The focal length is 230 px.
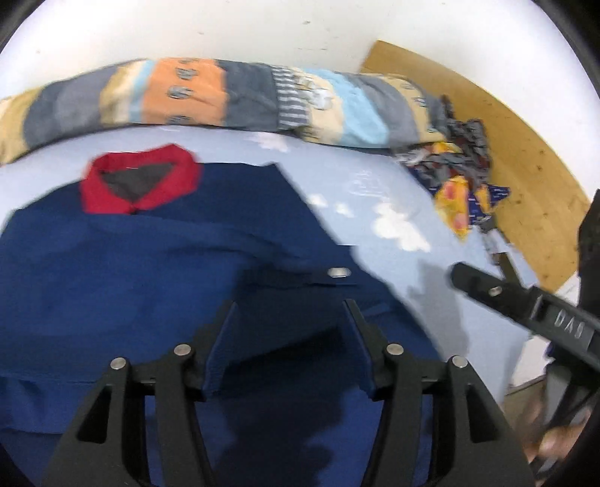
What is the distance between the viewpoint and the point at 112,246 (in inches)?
7.58

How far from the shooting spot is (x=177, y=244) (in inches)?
8.46

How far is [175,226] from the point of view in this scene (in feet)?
0.740

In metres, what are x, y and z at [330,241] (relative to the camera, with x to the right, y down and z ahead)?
(0.054, -0.004, 0.295)

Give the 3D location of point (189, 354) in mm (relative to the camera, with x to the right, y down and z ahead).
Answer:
(-35, 39, 70)

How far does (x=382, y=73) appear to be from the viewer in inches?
32.84

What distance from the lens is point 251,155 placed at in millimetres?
406

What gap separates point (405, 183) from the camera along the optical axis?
516 mm

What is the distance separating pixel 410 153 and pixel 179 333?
717 millimetres

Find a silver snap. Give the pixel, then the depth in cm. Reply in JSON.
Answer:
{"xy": [339, 272], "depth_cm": 25.8}

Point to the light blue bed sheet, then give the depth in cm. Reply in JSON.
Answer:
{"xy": [375, 210], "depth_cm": 38.9}

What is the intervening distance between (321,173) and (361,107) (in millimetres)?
283

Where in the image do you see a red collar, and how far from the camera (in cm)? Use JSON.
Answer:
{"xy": [143, 180], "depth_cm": 27.3}

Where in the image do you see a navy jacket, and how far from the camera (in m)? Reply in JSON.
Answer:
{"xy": [150, 270], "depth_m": 0.193}

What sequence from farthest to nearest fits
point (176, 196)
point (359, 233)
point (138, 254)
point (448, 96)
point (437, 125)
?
point (448, 96) > point (437, 125) > point (359, 233) > point (176, 196) > point (138, 254)

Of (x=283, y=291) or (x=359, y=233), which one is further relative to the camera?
(x=359, y=233)

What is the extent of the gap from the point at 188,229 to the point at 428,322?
32.5 cm

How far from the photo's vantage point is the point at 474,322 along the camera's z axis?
0.939 feet

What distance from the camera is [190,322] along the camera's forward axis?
17.5cm

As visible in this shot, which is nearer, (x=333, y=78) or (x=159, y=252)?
(x=159, y=252)

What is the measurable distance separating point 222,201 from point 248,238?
87 mm
